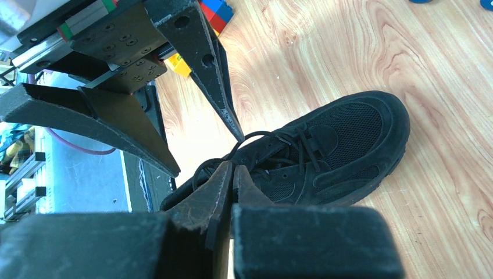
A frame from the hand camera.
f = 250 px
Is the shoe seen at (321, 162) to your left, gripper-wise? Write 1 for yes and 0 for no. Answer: 0
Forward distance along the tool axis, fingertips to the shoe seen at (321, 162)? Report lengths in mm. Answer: Looks like 46mm.
